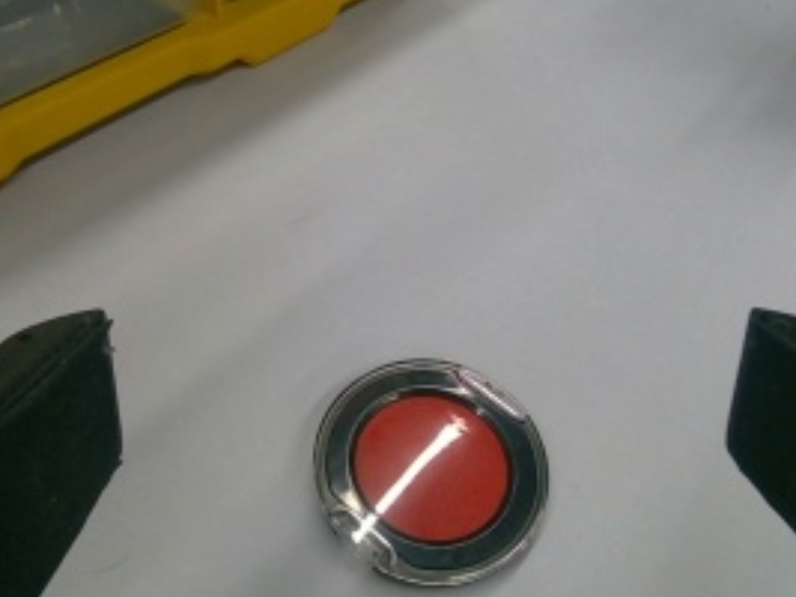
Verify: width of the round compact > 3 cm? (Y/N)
Y
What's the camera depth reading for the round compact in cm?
17.0 cm
